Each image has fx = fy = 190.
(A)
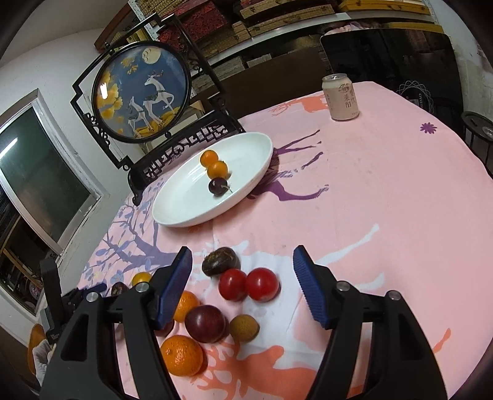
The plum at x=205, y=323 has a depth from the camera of 13.6 centimeters.
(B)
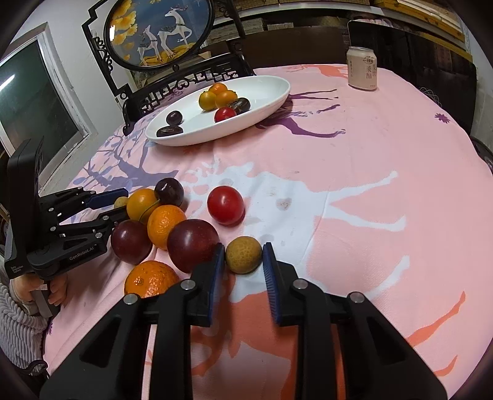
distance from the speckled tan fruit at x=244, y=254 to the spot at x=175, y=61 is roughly 51.7 centimeters
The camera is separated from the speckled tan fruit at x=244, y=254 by 11.5 centimeters.
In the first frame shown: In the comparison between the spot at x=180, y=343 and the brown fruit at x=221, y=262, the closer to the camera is the spot at x=180, y=343.
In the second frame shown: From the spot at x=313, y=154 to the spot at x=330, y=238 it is 9.7 centimeters.
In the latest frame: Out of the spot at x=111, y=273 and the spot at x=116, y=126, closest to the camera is the spot at x=111, y=273.
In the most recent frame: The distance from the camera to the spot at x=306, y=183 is 16.2 centimeters.
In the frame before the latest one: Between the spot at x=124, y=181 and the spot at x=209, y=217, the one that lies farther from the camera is the spot at x=124, y=181.
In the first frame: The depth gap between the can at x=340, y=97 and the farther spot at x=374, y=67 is 36.5 centimeters.
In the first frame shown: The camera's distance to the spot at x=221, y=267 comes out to 18.3 centimeters.
